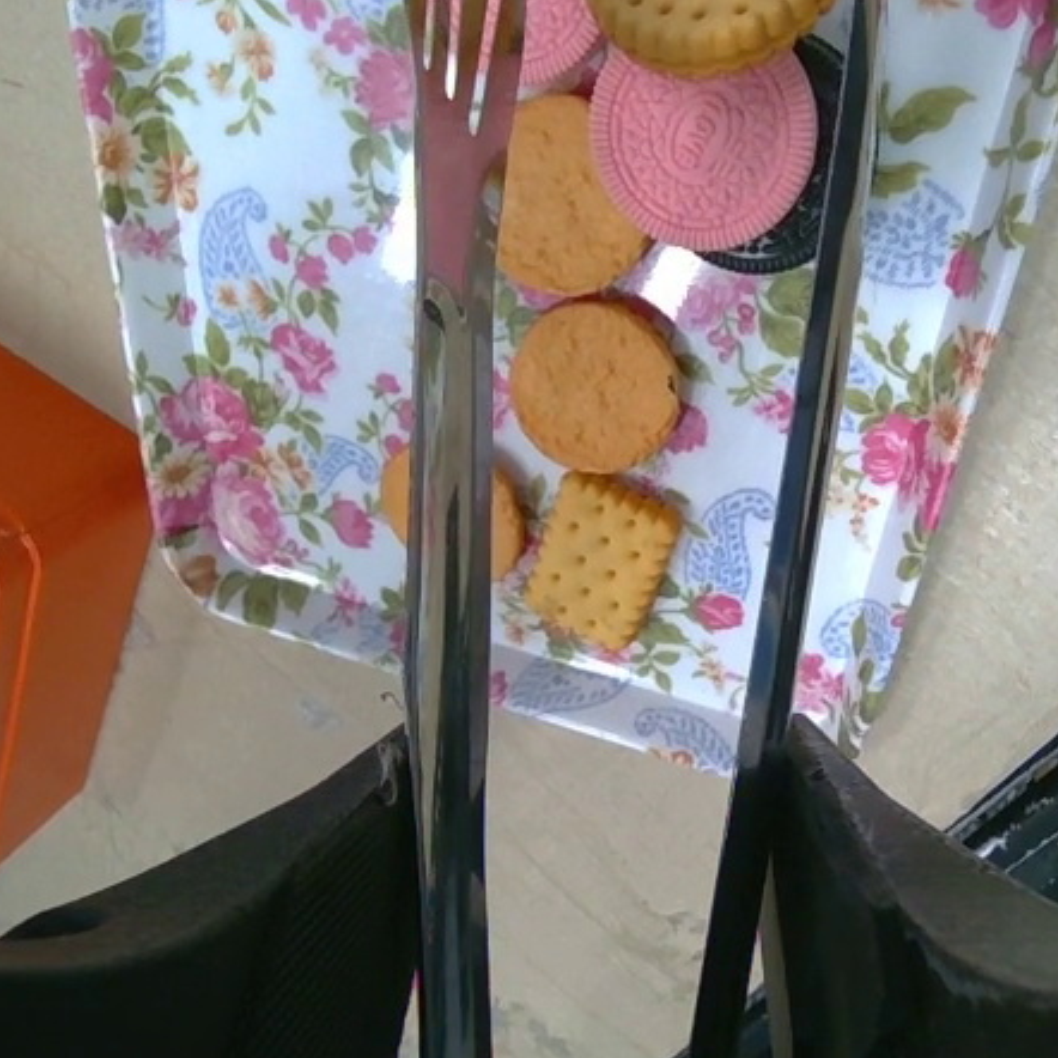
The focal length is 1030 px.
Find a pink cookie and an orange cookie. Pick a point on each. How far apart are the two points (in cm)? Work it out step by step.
Pink cookie: at (704, 142), depth ≈ 19.4 cm
Orange cookie: at (592, 367), depth ≈ 23.9 cm
Gap across the image ≈ 4.2 cm
Depth gap = 23.9 − 19.4 = 4.5 cm
Distance = √(gap across the image² + depth gap²) = √(4.2² + 4.5²) = 6.2 cm
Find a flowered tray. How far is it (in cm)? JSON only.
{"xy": [245, 70], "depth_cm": 23.5}
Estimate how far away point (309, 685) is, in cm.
34.3
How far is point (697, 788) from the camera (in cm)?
31.5
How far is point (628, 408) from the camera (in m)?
0.242
